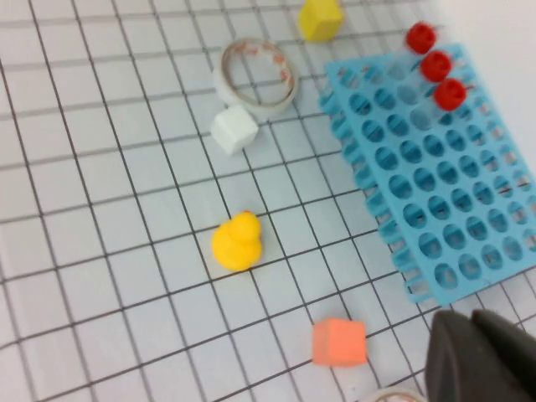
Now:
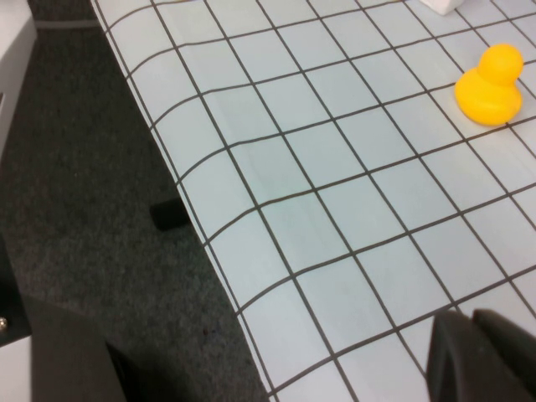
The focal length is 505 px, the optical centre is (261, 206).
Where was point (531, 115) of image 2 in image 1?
[269, 260]
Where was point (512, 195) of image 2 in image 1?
[231, 333]
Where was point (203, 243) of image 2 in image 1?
out of view
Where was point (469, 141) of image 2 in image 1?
[213, 282]
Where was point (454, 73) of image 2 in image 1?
[221, 214]
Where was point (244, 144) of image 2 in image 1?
[19, 278]
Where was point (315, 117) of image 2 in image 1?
[90, 253]
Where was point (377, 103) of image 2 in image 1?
[148, 241]
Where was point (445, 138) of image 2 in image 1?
[194, 279]
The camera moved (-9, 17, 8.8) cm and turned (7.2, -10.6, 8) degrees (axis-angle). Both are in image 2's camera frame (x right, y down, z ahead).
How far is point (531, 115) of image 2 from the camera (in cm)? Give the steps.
Same point in image 1: (269, 260)
Lens distortion: small
Without the rotation = (269, 260) rotated by (-7.2, 10.6, -8) degrees = (377, 319)
Disparity in y = 319 − 115 = 204 px
Pixels from centre = 319 − 206 = 113 px
Depth = (focal length × move down − pixels from centre × move ahead) ÷ disparity = (505 × 17 − 113 × 8.8) ÷ 204 = (8585 − 994.4) ÷ 204 = 7590.6 ÷ 204 = 37.2 cm
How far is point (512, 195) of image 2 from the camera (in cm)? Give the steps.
Same point in image 1: (231, 333)
Lens distortion: small
Without the rotation = (231, 333) rotated by (-7.2, 10.6, -8) degrees = (349, 401)
Disparity in y = 401 − 195 = 206 px
Pixels from centre = 401 − 206 = 195 px
Depth = (focal length × move down − pixels from centre × move ahead) ÷ disparity = (505 × 17 − 195 × 8.8) ÷ 206 = (8585 − 1716) ÷ 206 = 6869 ÷ 206 = 33.3 cm
